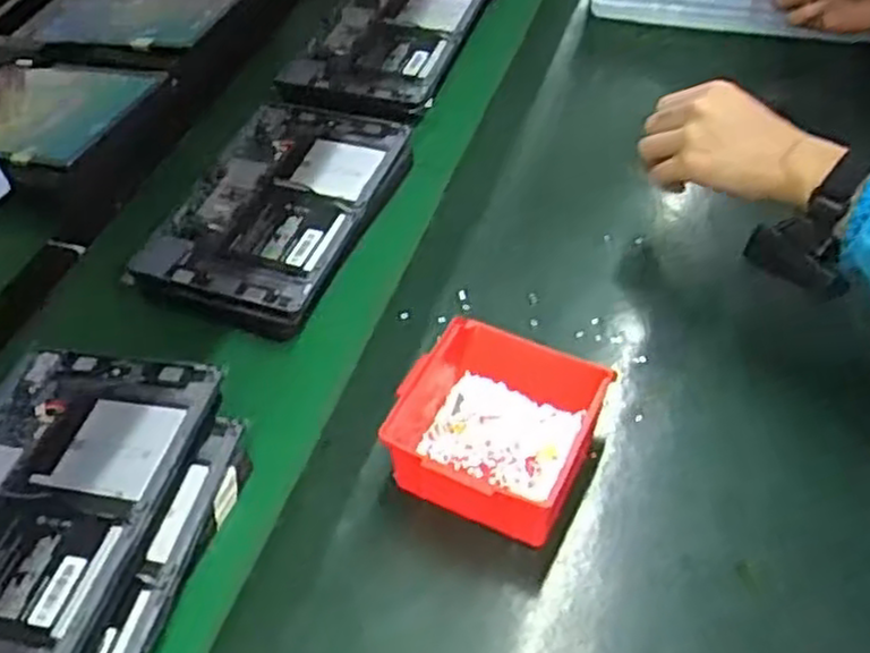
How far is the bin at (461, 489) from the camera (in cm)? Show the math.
Edges: (399, 384), (582, 465)
Physical size ≈ 13.7 cm
Size in pixels = sqrt((582 - 399)^2 + (465 - 384)^2) = 200 px
Focal length ≈ 850 px
Depth = focal length * physical size / size in pixels = 850 * 13.7 / 200 = 58.2 cm
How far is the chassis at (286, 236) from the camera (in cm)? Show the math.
Edges: (127, 274), (410, 128)
Physical size ≈ 29.6 cm
Size in pixels = sqrt((410 - 127)^2 + (274 - 128)^2) = 318 px
Depth = focal length * physical size / size in pixels = 850 * 29.6 / 318 = 79.1 cm
